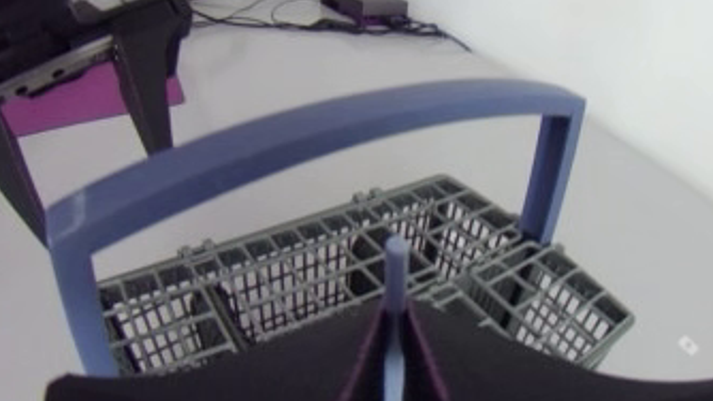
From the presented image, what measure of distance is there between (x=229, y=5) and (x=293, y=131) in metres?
1.130

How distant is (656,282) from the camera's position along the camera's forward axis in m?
0.393

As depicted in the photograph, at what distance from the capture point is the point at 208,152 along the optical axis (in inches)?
4.67

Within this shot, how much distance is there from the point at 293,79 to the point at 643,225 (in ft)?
1.739

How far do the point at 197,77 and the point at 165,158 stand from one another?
651mm

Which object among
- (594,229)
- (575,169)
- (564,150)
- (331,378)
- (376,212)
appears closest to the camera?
(331,378)

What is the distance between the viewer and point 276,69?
0.760 meters

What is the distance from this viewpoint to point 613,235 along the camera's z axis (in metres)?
0.452

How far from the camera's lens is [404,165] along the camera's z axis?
53.8 centimetres

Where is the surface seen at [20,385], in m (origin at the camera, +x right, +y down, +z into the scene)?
(-0.241, 0.131, 0.266)

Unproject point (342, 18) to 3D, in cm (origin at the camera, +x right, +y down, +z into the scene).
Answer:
(-3.7, -41.4, 105.3)

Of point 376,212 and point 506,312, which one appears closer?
point 506,312

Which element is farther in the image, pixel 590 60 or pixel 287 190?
pixel 590 60

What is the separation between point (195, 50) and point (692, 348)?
0.860 meters

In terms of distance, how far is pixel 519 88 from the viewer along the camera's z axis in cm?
17.6

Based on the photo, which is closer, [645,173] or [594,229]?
[594,229]

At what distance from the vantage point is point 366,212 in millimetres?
263

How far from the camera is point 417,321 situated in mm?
86

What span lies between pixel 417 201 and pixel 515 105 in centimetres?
11.3

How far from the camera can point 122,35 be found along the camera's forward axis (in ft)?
0.585

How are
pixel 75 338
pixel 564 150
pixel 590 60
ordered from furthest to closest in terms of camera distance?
pixel 590 60
pixel 564 150
pixel 75 338

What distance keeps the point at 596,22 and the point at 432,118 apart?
2.127 feet

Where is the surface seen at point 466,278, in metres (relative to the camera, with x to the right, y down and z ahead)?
(0.049, 0.036, 0.215)
